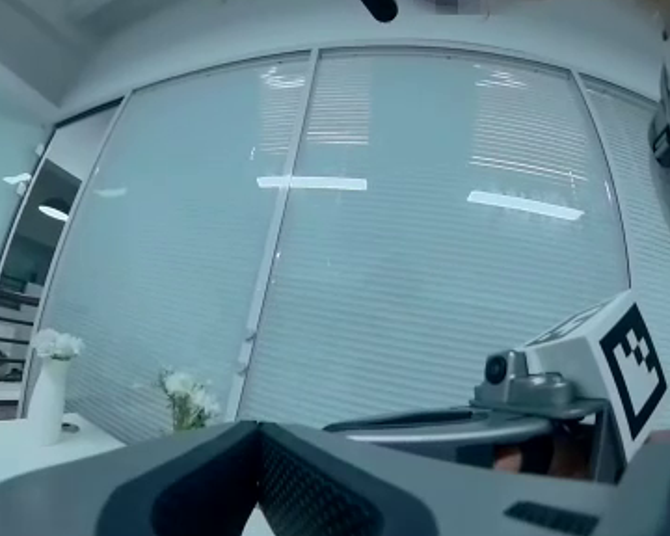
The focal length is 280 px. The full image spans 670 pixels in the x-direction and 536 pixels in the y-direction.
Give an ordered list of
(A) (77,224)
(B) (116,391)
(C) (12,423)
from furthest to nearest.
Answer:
(A) (77,224) > (B) (116,391) > (C) (12,423)

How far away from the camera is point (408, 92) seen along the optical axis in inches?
38.32

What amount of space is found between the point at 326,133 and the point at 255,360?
785 mm

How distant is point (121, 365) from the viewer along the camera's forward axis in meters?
0.753

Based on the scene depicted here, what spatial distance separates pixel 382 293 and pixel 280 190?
0.455 meters

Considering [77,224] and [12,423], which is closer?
[12,423]

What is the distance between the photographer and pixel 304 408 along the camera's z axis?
681 millimetres

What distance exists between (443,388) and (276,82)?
1.254 m

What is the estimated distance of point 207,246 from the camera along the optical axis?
859 millimetres

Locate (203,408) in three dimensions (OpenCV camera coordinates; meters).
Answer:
(-0.278, 0.314, 0.525)

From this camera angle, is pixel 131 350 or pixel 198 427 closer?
pixel 198 427

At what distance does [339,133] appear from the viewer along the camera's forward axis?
942 millimetres

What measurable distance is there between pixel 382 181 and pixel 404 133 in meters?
0.209

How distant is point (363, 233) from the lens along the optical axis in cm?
81.9

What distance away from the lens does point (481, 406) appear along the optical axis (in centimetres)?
17.0

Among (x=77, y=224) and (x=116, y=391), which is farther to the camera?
(x=77, y=224)

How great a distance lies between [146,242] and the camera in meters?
0.899

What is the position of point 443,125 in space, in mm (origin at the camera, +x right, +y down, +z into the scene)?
(377, -470, 911)

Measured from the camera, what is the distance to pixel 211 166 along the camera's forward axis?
0.968m

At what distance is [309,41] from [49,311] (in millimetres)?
1766

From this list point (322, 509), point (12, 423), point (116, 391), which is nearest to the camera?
point (322, 509)

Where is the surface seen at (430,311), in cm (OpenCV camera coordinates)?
(25.0, 10.9, 73.5)

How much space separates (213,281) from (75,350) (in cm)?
45.0
